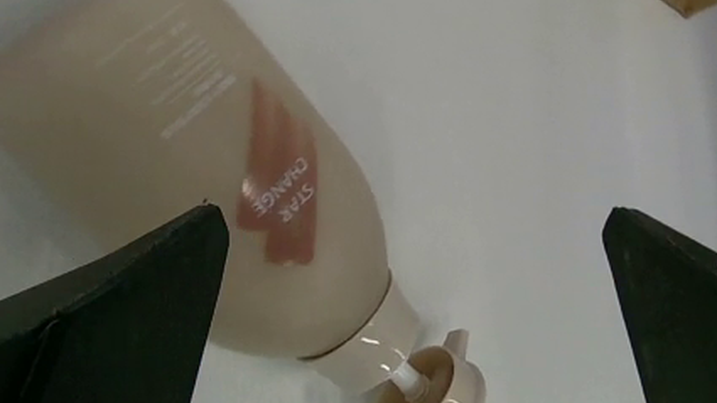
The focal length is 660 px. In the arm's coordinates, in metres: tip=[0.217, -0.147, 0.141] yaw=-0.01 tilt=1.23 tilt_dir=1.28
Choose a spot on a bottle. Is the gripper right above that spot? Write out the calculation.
Bottle: at (189, 172)
Going straight down, the gripper lands at: (273, 254)
Offset right in the image: about -0.028 m
Offset up in the image: about 0.023 m
Image right, in the arm's axes = (cos(yaw), sin(yaw)) = (cos(-0.01), sin(-0.01)) = (1.000, -0.010)
Image up, in the arm's axes = (-sin(yaw), cos(yaw)) = (0.010, 1.000)
Move = offset right * image right + offset up * image up = -0.028 * (1.000, -0.010) + 0.023 * (0.010, 1.000) = (-0.028, 0.023) m
Target = tip + move = (0.217, -0.147) + (-0.028, 0.023) = (0.189, -0.124) m
Length of the move = sqrt((-0.028)^2 + 0.023^2) = 0.036 m
Lined up (within 0.02 m)? 0.036 >= 0.02, so no
